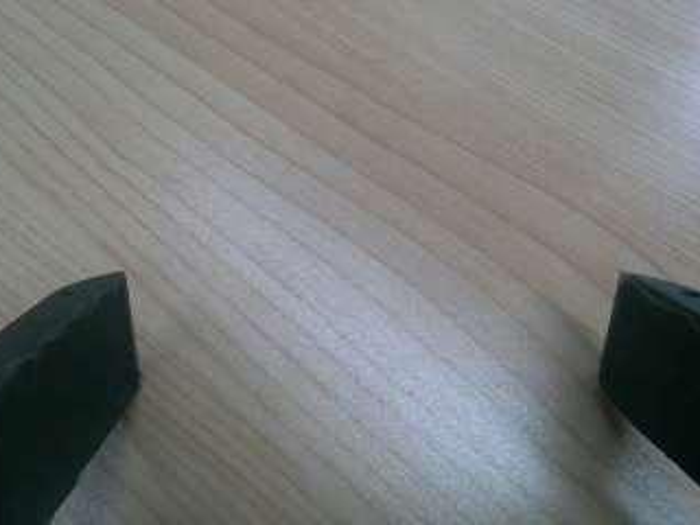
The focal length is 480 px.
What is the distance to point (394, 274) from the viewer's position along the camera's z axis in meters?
0.108

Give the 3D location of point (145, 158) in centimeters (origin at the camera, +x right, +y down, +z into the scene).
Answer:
(-5.2, -2.7, 11.9)

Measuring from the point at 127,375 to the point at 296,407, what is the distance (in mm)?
33

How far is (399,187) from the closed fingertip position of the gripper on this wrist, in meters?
0.027

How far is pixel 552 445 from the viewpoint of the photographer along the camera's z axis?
0.094 metres

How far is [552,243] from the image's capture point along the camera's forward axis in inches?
4.45

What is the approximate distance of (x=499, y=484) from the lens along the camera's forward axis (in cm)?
9.1

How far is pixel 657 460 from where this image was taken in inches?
3.70

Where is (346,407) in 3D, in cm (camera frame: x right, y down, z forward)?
(-0.1, 2.9, 9.5)

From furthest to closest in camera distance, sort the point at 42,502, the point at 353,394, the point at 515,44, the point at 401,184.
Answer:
1. the point at 515,44
2. the point at 401,184
3. the point at 353,394
4. the point at 42,502

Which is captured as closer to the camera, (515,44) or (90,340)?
(90,340)

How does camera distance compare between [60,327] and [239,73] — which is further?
[239,73]

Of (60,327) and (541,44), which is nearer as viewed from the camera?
(60,327)

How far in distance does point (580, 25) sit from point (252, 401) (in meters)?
0.144

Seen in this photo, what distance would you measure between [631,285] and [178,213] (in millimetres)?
94

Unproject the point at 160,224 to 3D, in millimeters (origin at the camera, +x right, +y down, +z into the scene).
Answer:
(-45, -9, 111)

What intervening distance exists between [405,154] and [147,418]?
0.086m

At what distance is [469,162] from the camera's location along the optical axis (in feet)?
0.401

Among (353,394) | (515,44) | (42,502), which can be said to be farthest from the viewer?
(515,44)

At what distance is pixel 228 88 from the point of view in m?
0.130

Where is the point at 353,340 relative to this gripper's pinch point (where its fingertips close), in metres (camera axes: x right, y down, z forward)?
(-0.002, 0.010, -0.012)

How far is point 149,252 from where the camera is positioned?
0.107 meters

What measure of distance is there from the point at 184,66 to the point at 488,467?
0.127 metres

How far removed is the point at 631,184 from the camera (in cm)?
12.1

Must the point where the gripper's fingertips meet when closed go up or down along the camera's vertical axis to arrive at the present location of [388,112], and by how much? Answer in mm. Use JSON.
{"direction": "up", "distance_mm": 47}

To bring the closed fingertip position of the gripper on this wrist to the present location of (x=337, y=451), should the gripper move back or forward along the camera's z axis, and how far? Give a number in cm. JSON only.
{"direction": "back", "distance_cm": 2.1}

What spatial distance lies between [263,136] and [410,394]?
7.4 cm
